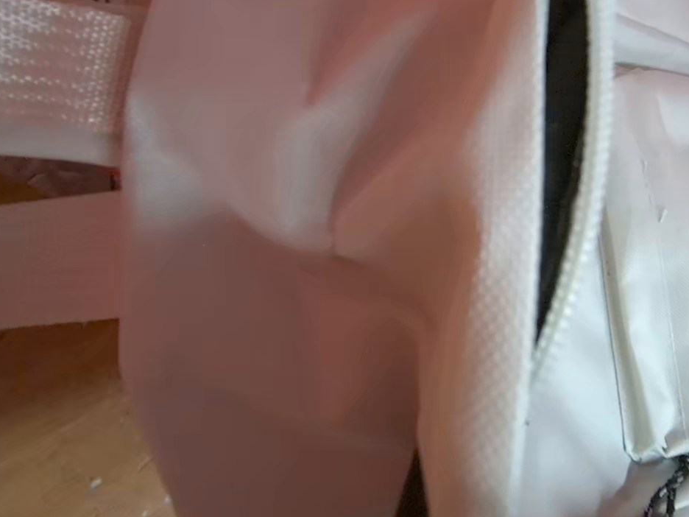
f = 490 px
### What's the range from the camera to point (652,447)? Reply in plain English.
Maybe 23.9cm.

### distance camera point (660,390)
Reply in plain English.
Close to 23.8cm.

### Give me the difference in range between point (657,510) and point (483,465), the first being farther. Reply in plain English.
That's about 16.5cm.

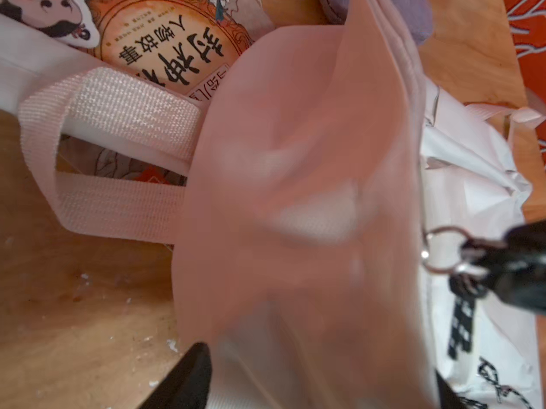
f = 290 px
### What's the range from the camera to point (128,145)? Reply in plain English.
Maybe 14.4cm.

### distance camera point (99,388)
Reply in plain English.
Close to 15.6cm.

